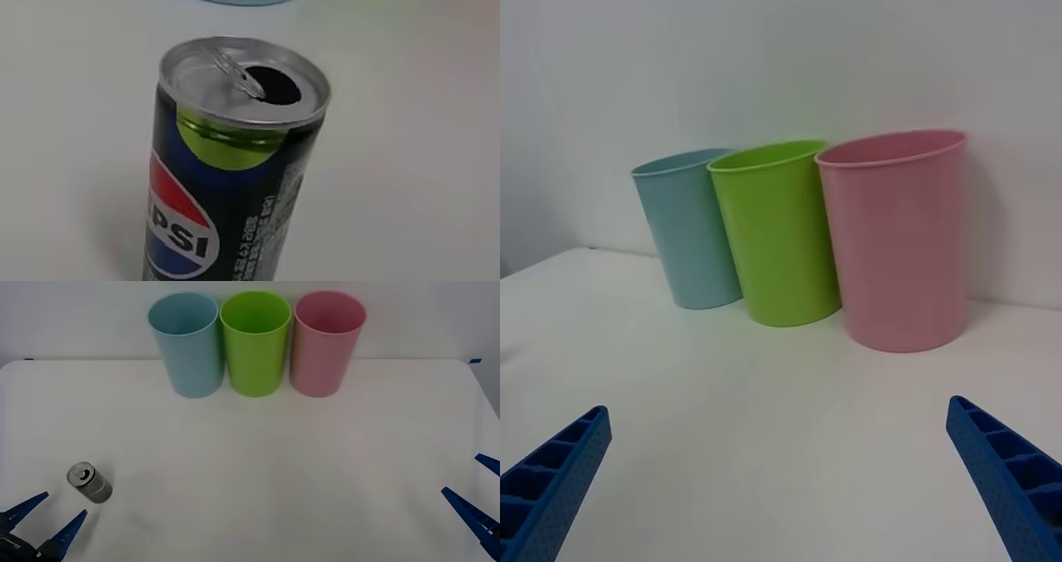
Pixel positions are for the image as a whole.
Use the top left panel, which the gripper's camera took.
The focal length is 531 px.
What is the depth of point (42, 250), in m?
0.224
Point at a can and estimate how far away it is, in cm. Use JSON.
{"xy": [228, 192], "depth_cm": 15.3}
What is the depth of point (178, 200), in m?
0.162
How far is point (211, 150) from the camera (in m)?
0.146
